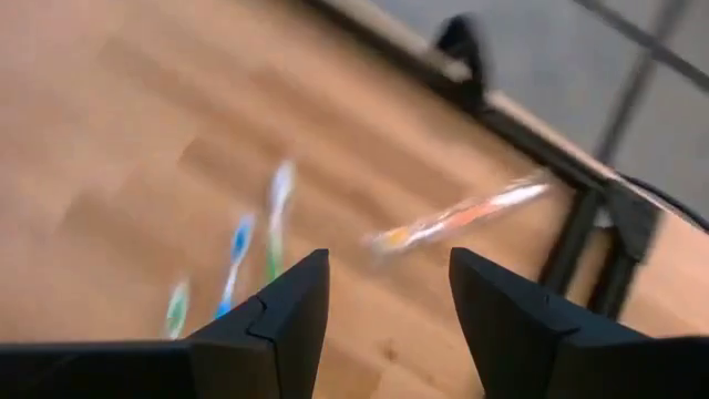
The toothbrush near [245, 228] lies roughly 22 cm from the fingertips.
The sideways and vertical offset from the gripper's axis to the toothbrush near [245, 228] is 11 cm left and 7 cm down.
